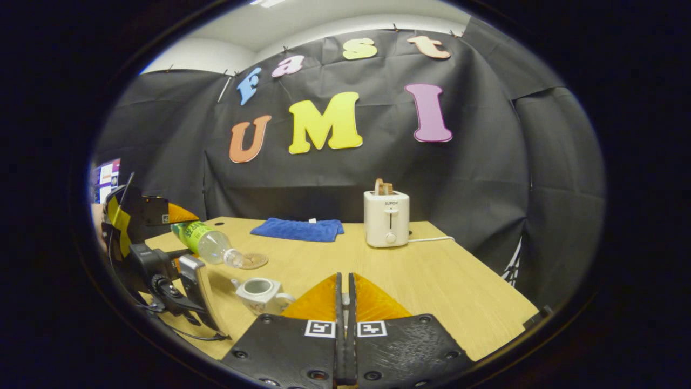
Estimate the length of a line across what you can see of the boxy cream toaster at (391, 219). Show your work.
Physical span ≈ 13.0 cm
Edges: (364, 219), (408, 219)
Span in the image = 408 - 364 = 44 px
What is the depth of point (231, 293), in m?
0.257
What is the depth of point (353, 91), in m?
0.655
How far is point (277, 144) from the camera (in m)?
0.828
